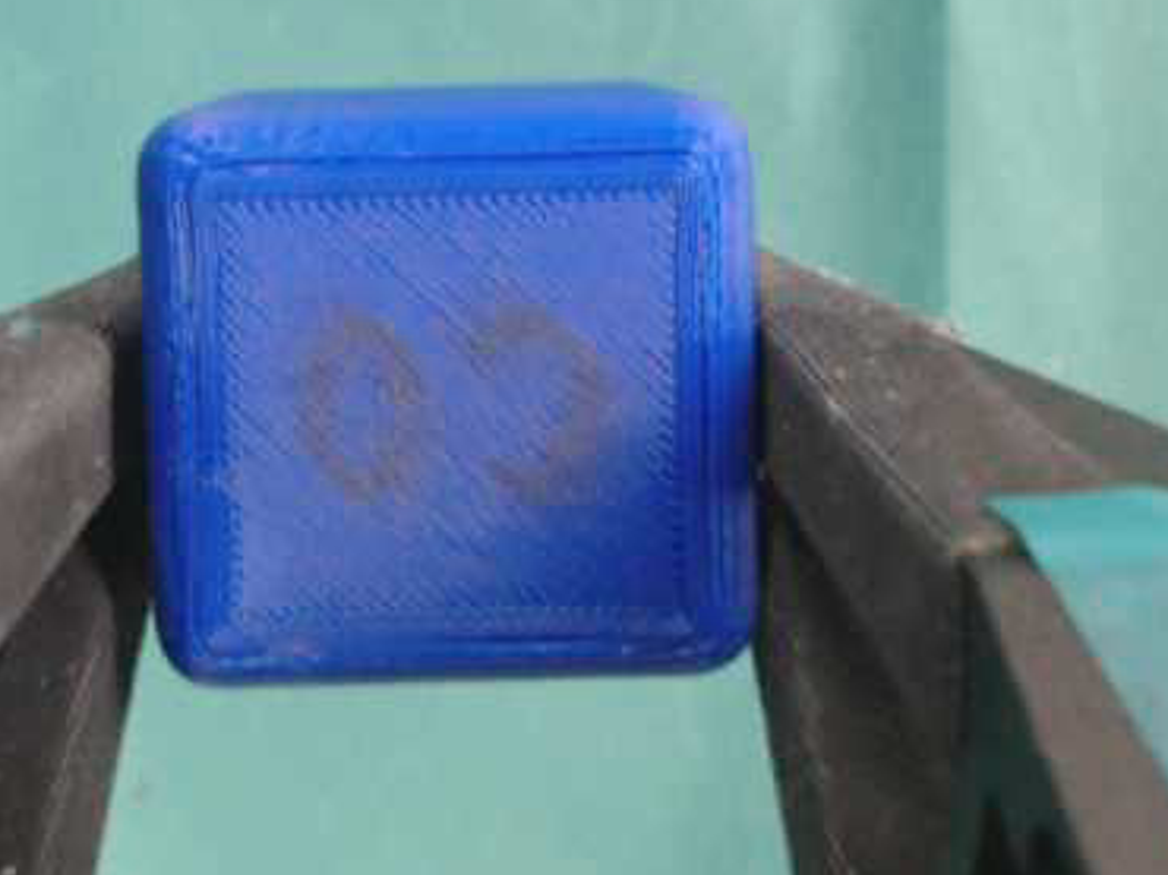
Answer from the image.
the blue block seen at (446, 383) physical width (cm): 4
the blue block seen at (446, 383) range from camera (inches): 5
